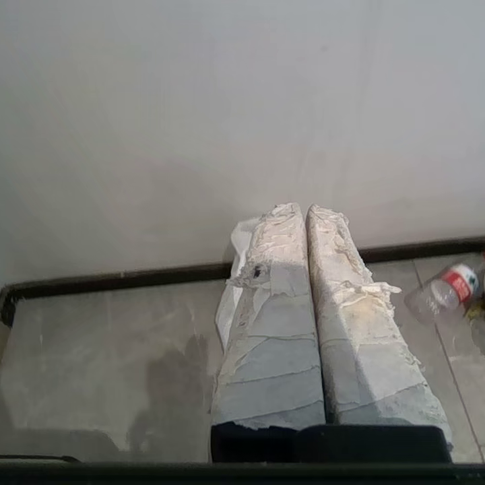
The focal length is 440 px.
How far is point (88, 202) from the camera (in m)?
0.689
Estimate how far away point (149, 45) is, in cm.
50.0
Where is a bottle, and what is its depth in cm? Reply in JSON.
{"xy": [454, 287], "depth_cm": 79.7}
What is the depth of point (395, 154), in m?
0.679
